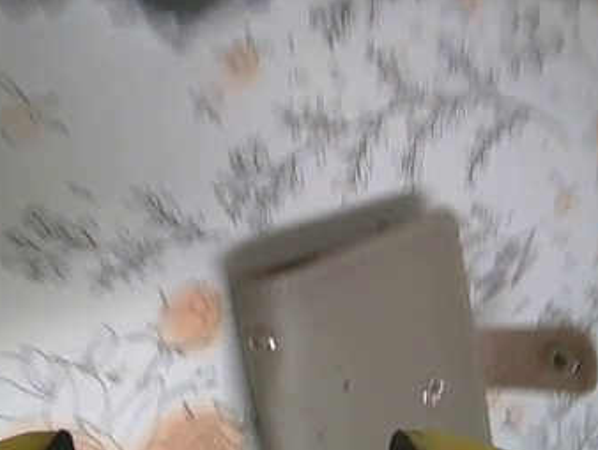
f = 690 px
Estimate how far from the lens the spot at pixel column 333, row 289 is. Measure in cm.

Approximately 18.8 cm.

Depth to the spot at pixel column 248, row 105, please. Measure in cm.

The spot at pixel column 248, row 105 sits about 18.8 cm away.

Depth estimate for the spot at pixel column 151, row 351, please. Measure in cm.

Estimated at 17.2 cm.

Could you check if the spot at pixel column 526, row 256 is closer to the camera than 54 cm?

yes

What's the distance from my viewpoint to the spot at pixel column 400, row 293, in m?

0.207 m, roughly.

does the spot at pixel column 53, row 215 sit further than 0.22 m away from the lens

no

